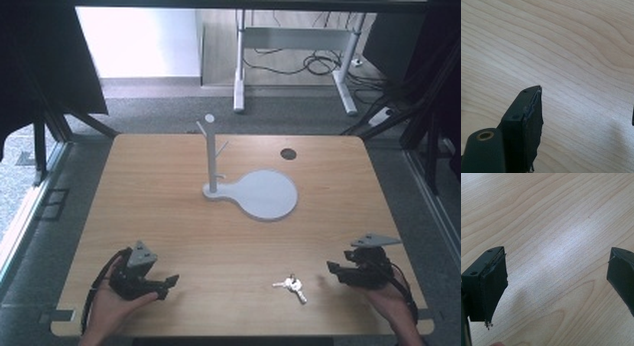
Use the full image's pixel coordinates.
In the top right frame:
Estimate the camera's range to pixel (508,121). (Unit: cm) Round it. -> around 7 centimeters
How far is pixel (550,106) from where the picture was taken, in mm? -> around 142 millimeters
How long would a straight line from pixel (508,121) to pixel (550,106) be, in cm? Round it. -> around 7 centimeters
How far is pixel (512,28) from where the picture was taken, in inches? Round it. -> around 7 inches
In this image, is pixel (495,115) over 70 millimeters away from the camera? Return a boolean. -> true
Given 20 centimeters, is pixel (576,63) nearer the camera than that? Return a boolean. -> true
